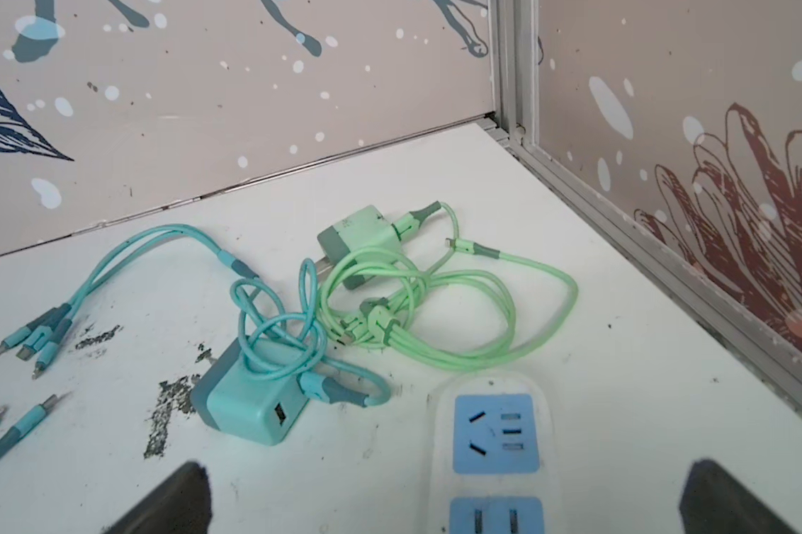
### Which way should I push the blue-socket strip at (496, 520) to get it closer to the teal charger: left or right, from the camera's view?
Left.

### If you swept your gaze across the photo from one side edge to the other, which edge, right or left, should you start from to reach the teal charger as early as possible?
Left.

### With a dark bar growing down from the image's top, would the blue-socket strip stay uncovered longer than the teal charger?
Yes.

